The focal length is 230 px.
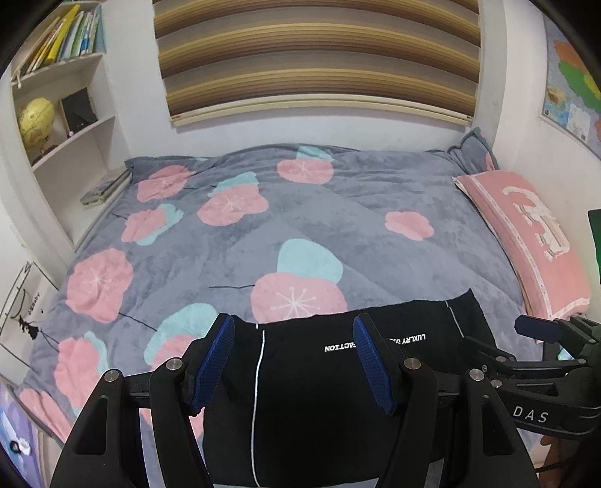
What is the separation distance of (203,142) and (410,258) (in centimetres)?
95.1

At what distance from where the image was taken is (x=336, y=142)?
909 mm

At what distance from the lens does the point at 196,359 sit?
7.9cm

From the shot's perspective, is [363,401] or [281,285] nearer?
[363,401]

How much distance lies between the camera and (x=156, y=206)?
30.96 inches

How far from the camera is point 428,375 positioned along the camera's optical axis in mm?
67

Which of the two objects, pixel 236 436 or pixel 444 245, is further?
pixel 444 245

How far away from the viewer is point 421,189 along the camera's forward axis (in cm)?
74.7

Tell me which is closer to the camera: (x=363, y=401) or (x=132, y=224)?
(x=363, y=401)

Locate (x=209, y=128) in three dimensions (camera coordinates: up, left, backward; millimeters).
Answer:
(551, 374, -849)

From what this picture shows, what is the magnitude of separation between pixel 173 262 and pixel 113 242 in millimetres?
325

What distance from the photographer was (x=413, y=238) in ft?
1.979

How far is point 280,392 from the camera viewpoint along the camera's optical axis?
0.307 metres

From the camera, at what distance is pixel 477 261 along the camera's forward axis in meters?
0.526

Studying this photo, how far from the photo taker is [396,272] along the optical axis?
538 millimetres

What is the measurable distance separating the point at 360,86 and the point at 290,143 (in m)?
0.391

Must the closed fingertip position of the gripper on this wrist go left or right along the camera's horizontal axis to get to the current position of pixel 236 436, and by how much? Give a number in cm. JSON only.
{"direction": "left", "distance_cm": 8.4}

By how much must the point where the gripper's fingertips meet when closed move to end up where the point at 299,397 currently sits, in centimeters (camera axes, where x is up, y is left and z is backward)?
(-17.6, -0.6, -16.7)

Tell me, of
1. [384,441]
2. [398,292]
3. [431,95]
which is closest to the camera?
[384,441]

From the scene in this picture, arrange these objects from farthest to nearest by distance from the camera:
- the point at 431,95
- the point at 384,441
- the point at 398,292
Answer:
the point at 431,95 > the point at 398,292 > the point at 384,441

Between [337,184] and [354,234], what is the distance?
25.3 centimetres

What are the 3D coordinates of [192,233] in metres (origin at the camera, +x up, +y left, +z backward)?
(0.066, 0.315, -0.659)

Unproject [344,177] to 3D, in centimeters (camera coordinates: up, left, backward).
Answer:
(28.7, -18.0, -81.4)

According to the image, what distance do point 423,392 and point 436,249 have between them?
24.57 inches

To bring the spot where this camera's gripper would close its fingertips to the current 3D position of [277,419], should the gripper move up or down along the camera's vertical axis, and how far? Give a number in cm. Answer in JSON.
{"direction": "down", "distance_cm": 20.3}

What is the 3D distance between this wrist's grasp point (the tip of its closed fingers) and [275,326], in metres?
0.290

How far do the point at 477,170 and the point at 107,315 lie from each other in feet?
4.649
